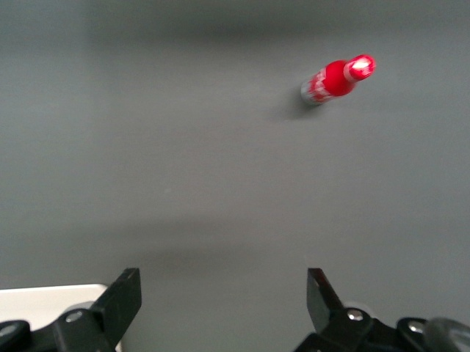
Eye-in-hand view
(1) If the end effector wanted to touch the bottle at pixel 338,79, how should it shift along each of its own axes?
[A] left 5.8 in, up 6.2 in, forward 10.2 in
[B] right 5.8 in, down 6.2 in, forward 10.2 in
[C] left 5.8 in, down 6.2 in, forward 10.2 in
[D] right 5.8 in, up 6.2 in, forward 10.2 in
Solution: D
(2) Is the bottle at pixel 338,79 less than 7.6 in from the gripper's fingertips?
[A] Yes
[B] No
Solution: B
